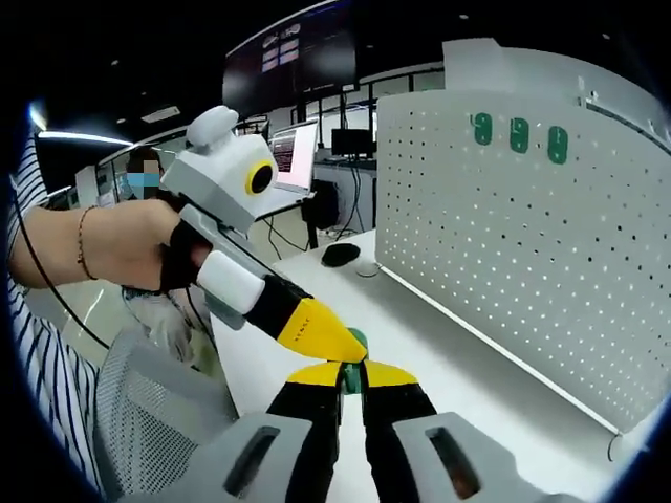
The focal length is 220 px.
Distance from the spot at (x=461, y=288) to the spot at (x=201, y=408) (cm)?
~42.4 cm.

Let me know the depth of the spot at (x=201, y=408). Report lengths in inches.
~7.2 in.

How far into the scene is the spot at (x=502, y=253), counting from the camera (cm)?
~25.3 cm.

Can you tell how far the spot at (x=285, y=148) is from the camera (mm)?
~729 mm.

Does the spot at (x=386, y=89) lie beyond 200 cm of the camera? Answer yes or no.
Yes.

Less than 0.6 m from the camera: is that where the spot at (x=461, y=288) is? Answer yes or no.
Yes.

